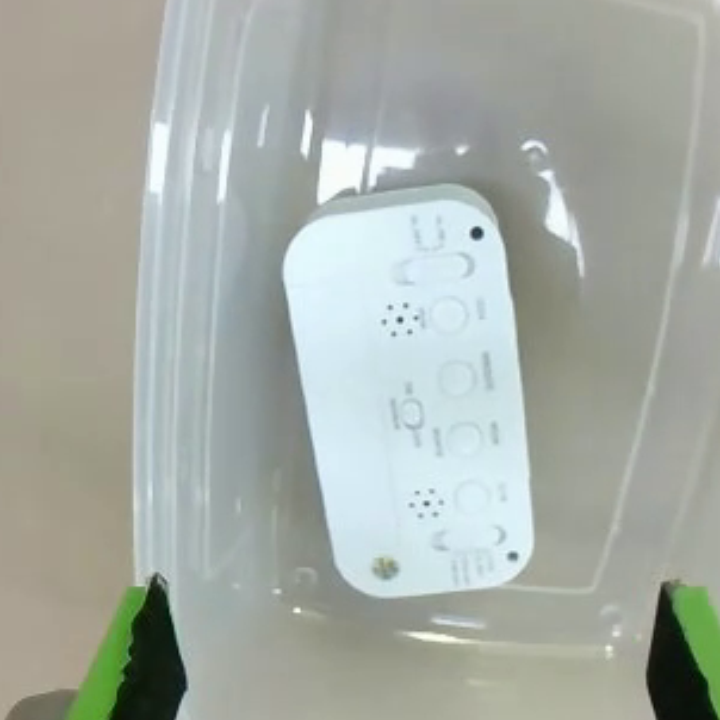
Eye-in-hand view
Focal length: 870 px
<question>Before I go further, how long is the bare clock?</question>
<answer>13.9cm.</answer>
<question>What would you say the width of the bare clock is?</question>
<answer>7.2cm.</answer>
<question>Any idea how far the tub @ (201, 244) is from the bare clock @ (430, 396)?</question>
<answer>9.3cm.</answer>
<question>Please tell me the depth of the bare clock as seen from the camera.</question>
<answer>28.1cm.</answer>
